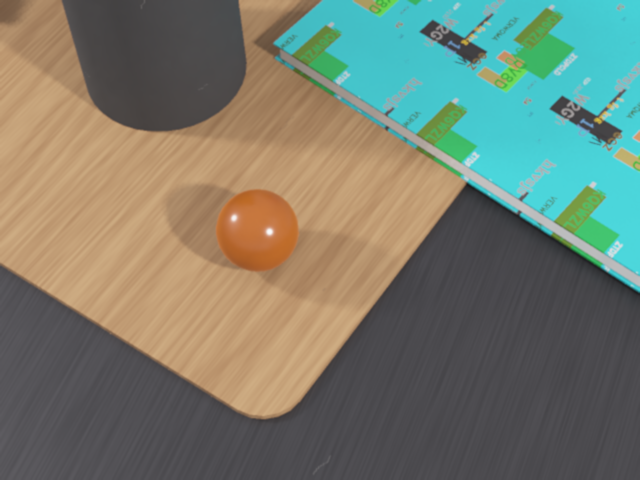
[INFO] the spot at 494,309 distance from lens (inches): 19
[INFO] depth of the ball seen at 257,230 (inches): 18
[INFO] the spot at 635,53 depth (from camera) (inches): 21
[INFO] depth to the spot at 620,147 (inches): 20
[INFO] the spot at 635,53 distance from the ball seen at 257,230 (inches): 7
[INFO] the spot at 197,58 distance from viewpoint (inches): 20
